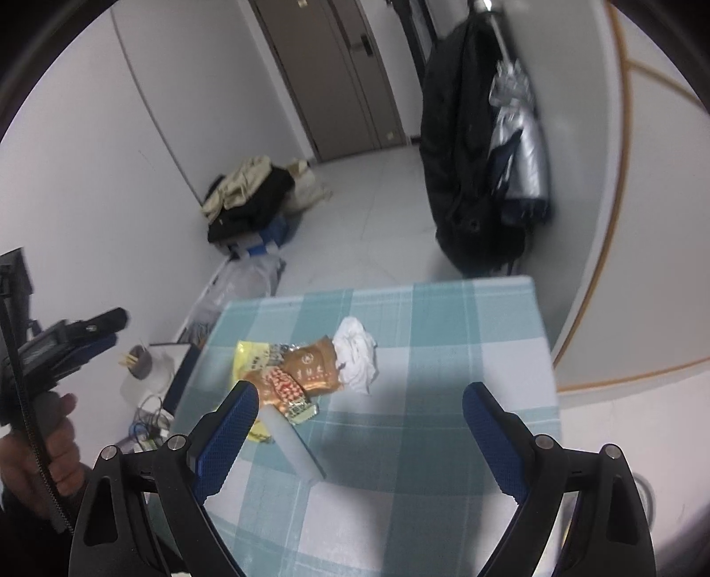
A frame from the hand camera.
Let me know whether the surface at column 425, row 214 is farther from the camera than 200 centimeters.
no

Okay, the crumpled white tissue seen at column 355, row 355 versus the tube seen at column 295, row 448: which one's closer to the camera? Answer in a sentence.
Measured from the camera, the closer of the crumpled white tissue seen at column 355, row 355 and the tube seen at column 295, row 448 is the tube.

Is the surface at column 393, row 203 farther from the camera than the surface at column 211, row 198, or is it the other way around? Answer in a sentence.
Comparing the surface at column 393, row 203 with the surface at column 211, row 198, the object at greater depth is the surface at column 393, row 203.

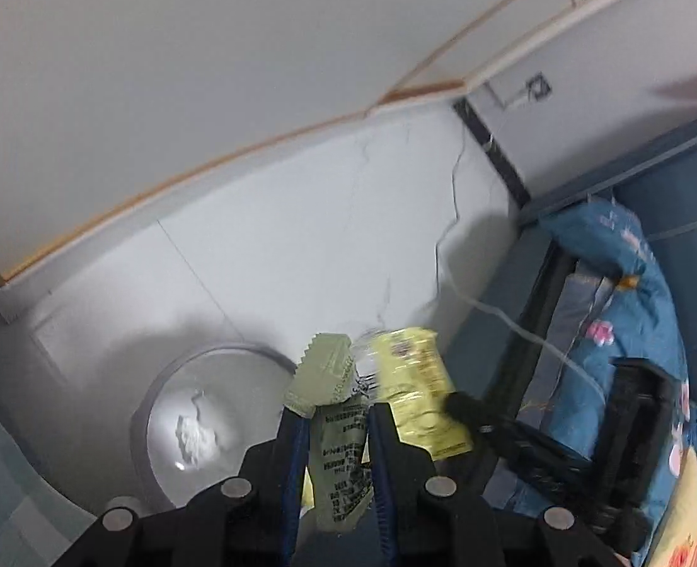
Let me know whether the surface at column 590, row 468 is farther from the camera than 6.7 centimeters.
yes

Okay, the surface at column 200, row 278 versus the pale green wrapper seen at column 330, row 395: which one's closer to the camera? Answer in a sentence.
Measured from the camera, the closer of the surface at column 200, row 278 and the pale green wrapper seen at column 330, row 395 is the pale green wrapper seen at column 330, row 395.

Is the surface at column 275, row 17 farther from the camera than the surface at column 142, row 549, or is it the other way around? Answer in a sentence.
Comparing the surface at column 275, row 17 with the surface at column 142, row 549, the object at greater depth is the surface at column 275, row 17.

